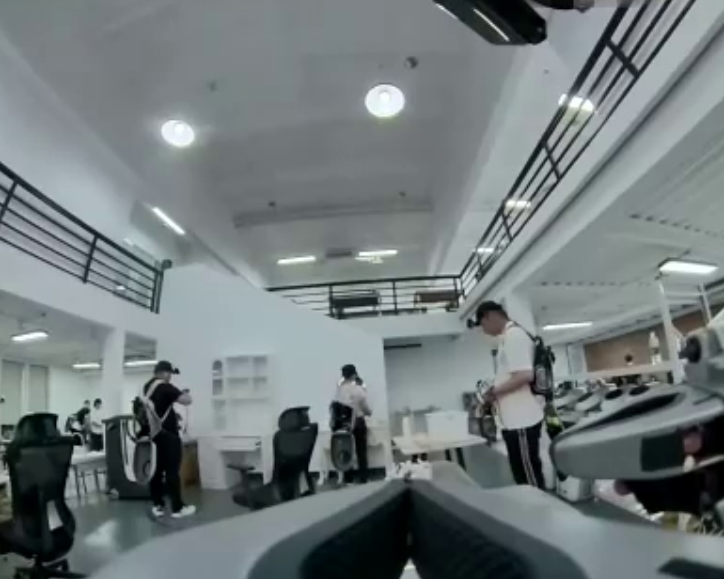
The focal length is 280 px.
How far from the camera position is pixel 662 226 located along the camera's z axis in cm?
206.2

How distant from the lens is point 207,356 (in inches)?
170.20

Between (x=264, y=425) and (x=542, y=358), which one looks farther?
(x=264, y=425)

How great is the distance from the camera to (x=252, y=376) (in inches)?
164.21

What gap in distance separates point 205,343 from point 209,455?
1.760 metres

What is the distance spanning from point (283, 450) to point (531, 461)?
179.1cm

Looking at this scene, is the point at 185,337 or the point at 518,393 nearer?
the point at 518,393

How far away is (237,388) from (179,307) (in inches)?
71.75

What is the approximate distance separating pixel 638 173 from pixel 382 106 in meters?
3.306

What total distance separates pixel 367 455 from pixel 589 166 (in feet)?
13.407

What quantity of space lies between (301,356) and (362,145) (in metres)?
4.296

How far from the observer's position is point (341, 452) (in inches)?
121.65

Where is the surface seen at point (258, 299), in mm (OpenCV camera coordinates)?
(-1677, 140, 4603)

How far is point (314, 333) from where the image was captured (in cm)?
439.4

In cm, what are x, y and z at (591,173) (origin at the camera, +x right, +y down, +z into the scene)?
(176.2, -101.2, 179.5)

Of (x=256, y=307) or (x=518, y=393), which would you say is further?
(x=256, y=307)

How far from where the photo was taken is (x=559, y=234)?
2.398m

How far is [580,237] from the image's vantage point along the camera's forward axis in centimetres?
217.5

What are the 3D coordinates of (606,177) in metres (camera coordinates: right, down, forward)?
(1.823, -0.962, 1.691)

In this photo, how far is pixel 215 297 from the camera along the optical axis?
4.657m

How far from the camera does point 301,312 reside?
4506 millimetres
